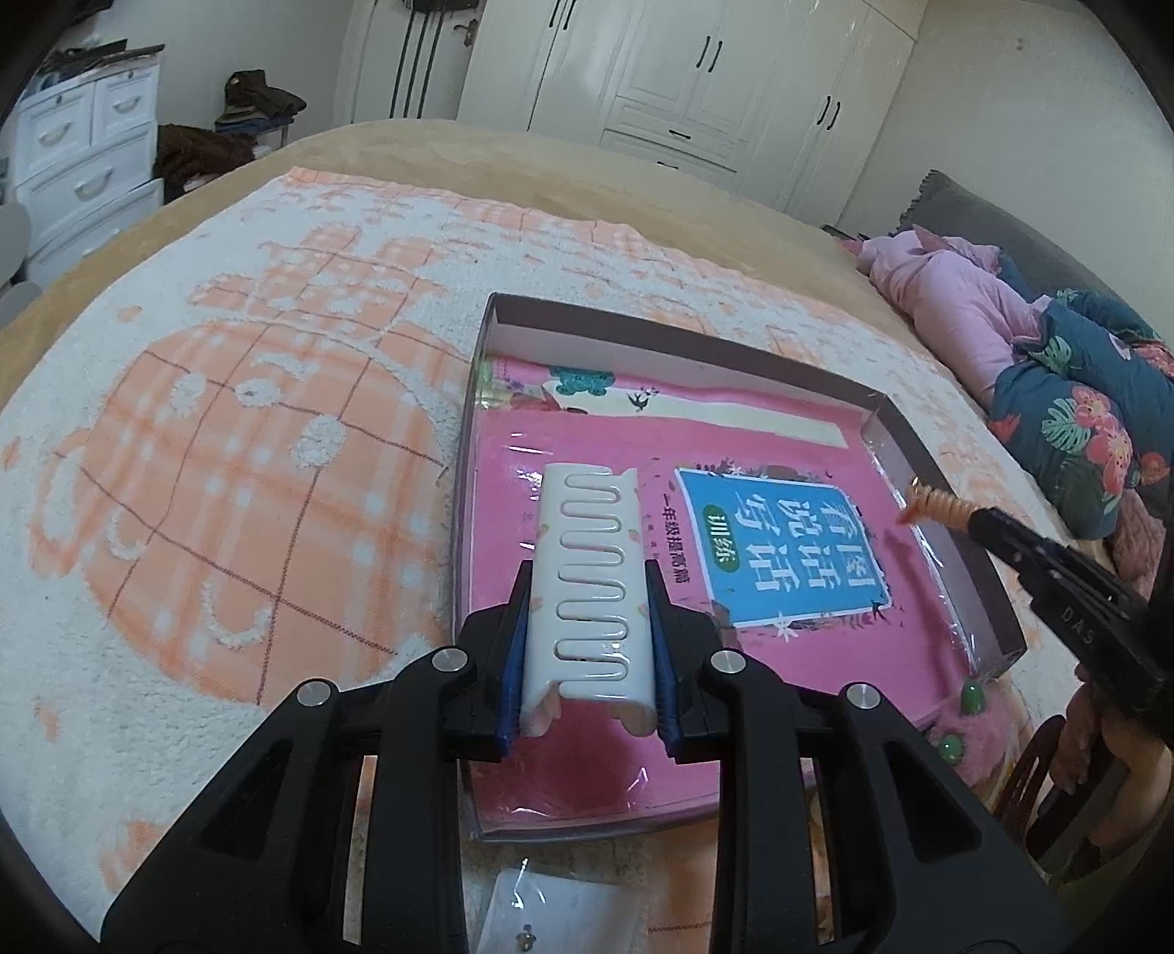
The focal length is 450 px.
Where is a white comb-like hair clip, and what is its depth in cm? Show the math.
Location: (588, 580)
Opposite edges: (531, 599), (647, 599)
Size in the image = 647 - 531 = 116 px
Physical size ~ 2.5 cm
Distance from the camera = focal length * physical size / size in the image = 450 * 2.5 / 116 = 9.7 cm
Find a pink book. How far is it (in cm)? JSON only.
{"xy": [793, 558], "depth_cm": 19.9}
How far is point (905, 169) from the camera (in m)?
1.655
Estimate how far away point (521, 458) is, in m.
0.197
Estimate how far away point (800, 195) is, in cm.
218.2
